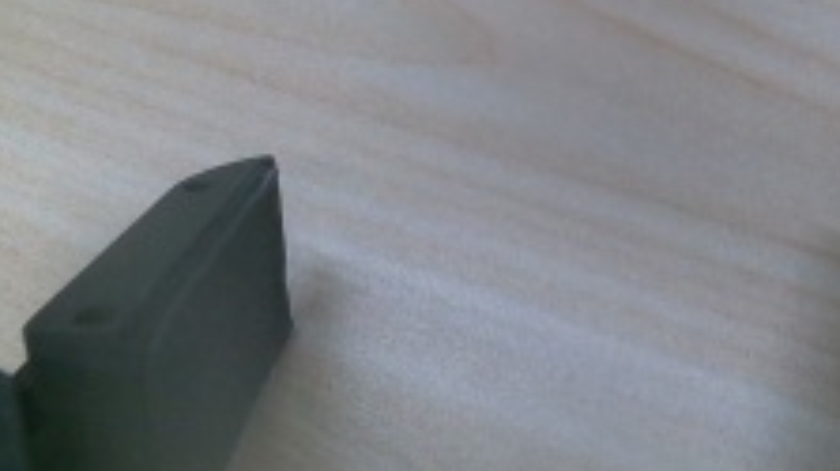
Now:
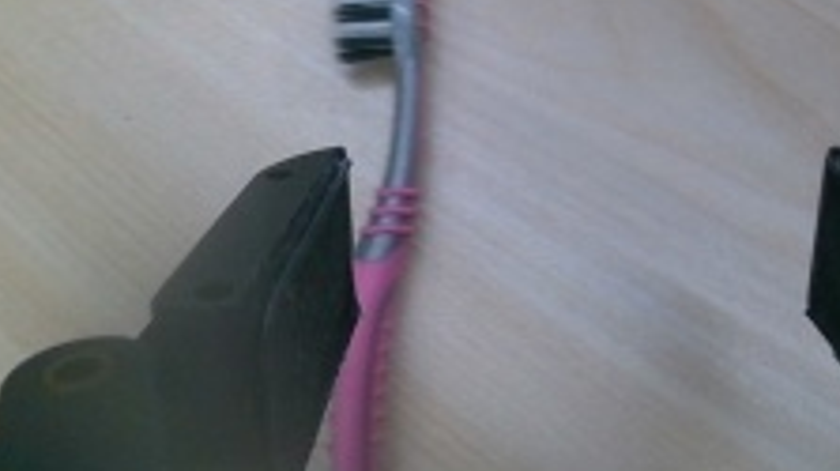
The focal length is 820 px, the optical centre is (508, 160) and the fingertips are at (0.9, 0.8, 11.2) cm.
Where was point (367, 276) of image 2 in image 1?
out of view
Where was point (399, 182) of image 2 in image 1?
out of view
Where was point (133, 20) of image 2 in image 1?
out of view
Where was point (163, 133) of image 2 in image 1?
out of view
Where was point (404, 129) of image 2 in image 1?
out of view
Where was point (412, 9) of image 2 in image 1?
out of view
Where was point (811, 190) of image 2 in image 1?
[397, 40]
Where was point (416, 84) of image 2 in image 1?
out of view
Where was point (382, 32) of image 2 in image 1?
out of view
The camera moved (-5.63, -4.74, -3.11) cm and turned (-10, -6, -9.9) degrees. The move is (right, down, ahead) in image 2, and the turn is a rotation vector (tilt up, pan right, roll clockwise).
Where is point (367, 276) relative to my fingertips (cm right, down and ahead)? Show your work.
In image 1: out of view, so can't triangulate
Estimated depth ≈ 13.8 cm
Right of the camera = (x - centre x) * depth / focal length = (367 - 508) * 13.8 / 820 = -2.4 cm
Down from the camera = (y - centre y) * depth / focal length = (276 - 160) * 13.8 / 820 = 2.0 cm
Offset = (right, down, depth) - fingertips = (-2.4, 2.0, 13.8) - (0.9, 0.8, 11.2) = (-3.3, 1.2, 2.6) cm
Between the fingers? no
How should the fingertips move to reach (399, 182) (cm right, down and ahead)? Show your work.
In image 1: out of view, so can't triangulate
Estimated depth ≈ 14.6 cm
Right of the camera = (x - centre x) * depth / focal length = (399 - 508) * 14.6 / 820 = -1.9 cm
Down from the camera = (y - centre y) * depth / focal length = (182 - 160) * 14.6 / 820 = 0.4 cm
Offset = (right, down, depth) - fingertips = (-1.9, 0.4, 14.6) - (0.9, 0.8, 11.2) = (-2.8, -0.4, 3.4) cm
Between the fingers? no
